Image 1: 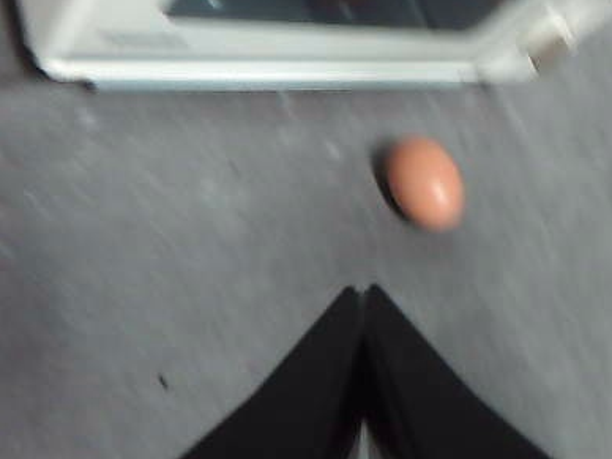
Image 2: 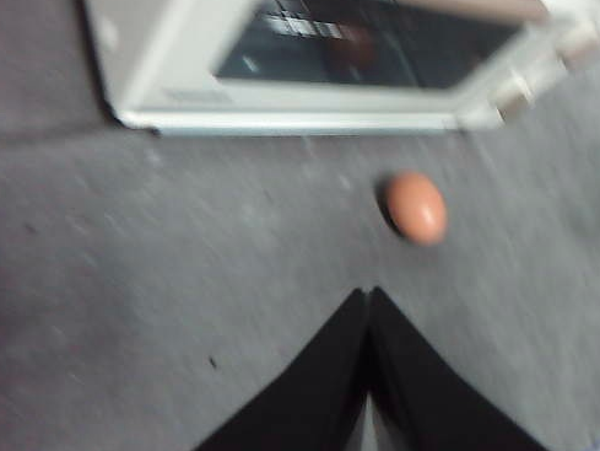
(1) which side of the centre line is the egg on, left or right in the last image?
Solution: right
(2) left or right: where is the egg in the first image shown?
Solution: right
